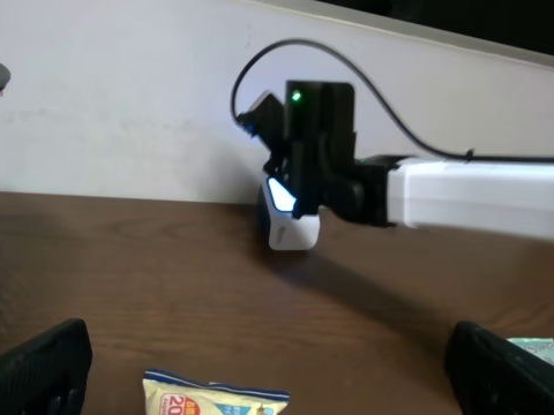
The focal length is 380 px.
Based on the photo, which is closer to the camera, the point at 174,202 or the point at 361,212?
the point at 361,212

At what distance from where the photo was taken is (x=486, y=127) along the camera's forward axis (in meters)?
0.825

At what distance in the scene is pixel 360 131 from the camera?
74.5 centimetres

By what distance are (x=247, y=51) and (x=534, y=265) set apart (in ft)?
2.359

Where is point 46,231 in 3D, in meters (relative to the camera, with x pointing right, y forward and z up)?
(-0.344, 0.547, -0.035)

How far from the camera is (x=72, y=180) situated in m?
0.635

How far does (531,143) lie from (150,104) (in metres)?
0.849

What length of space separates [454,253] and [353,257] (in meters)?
0.243

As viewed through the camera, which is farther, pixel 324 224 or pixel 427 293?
pixel 324 224

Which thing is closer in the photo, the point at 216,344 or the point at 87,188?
the point at 216,344

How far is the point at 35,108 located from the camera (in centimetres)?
56.6

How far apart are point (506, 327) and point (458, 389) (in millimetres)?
605

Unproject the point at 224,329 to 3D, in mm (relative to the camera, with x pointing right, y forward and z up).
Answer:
(-65, 463, -151)

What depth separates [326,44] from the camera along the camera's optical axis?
0.641 meters

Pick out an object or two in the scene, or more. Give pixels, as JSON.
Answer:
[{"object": "white scanner", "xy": [290, 225]}]

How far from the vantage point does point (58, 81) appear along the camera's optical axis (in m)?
0.557

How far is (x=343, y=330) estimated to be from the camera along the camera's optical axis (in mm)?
506

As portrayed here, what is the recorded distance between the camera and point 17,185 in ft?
2.012
